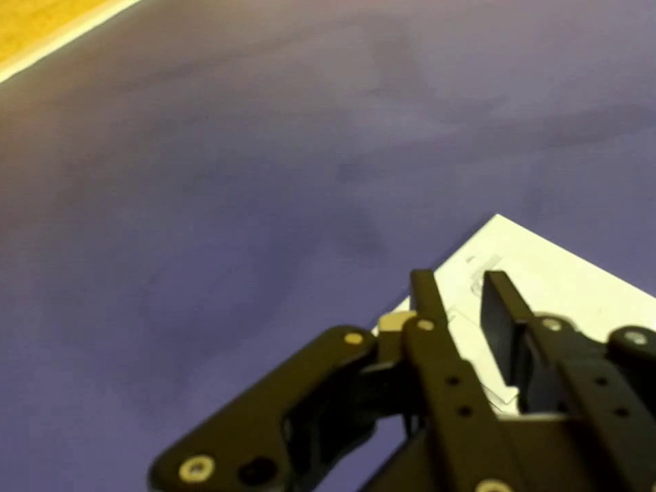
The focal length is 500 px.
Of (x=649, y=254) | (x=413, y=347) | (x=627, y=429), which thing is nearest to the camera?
(x=627, y=429)

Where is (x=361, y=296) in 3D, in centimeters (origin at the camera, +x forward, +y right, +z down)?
(34.3, 2.4, 3.5)

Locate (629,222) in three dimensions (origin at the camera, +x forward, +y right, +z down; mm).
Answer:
(314, 198, -16)

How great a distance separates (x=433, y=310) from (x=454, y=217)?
0.230 meters

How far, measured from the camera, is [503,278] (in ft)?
0.506

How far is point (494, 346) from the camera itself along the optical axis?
15.4 centimetres

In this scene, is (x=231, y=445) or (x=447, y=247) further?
(x=447, y=247)

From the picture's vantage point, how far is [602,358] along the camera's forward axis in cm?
10.9

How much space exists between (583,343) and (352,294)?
0.235m

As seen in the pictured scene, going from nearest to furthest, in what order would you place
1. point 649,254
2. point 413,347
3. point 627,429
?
point 627,429 < point 413,347 < point 649,254

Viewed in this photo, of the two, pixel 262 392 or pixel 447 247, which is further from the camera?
pixel 447 247

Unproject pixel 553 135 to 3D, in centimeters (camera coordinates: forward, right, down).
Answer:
(36.6, 17.0, -8.3)

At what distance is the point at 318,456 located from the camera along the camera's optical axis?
0.107 metres

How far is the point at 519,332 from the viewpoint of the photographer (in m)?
0.131

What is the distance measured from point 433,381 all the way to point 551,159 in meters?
0.310

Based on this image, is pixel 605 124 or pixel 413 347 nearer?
pixel 413 347

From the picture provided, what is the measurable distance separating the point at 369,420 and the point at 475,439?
0.048m

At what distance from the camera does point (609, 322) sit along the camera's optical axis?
10.79 inches

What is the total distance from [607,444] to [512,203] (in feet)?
0.951

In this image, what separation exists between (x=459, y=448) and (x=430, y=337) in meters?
0.045

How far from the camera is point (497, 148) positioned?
375 millimetres

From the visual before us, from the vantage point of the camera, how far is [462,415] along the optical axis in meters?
0.085

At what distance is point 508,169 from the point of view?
0.362 metres
